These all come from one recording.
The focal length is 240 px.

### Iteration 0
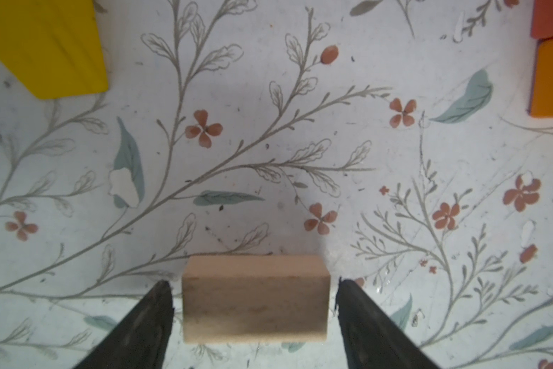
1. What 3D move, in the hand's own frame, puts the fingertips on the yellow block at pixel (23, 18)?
Measured from the fingertips in the gripper frame, the yellow block at pixel (23, 18) lies 0.069 meters left, 0.091 meters up and 0.020 meters forward.

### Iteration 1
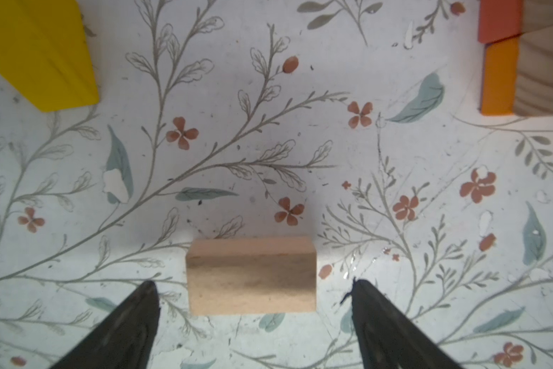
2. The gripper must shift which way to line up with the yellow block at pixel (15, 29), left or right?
From the hand's current position, the yellow block at pixel (15, 29) is to the left.
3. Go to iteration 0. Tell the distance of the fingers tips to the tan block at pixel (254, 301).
The Euclidean distance from the gripper fingertips to the tan block at pixel (254, 301) is 0.002 meters.
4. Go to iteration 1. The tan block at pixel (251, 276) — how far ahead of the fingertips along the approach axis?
The along-axis distance from the fingertips to the tan block at pixel (251, 276) works out to 0.012 meters.
